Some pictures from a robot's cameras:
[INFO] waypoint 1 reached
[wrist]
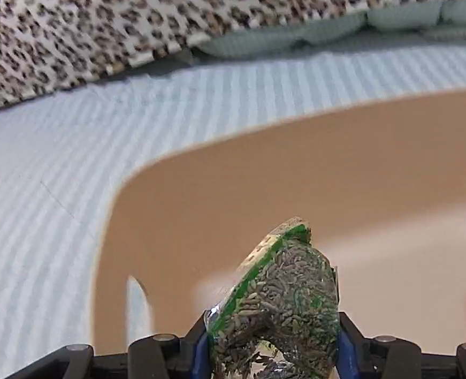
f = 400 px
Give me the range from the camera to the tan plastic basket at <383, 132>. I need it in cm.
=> 26 cm.
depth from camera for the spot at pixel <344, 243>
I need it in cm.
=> 29 cm.
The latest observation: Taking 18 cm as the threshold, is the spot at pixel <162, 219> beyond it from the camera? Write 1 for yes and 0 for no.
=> 1
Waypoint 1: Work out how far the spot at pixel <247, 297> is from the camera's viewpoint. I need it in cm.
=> 11 cm.
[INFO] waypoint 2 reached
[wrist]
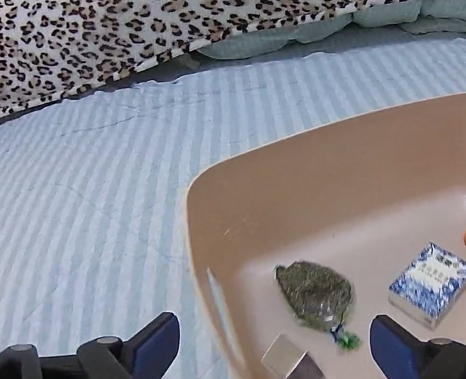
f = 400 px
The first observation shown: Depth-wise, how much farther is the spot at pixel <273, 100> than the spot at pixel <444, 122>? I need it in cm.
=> 25 cm.
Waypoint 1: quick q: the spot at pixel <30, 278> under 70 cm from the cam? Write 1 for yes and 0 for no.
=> 1
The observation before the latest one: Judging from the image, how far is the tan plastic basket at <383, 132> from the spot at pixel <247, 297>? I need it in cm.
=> 19 cm.
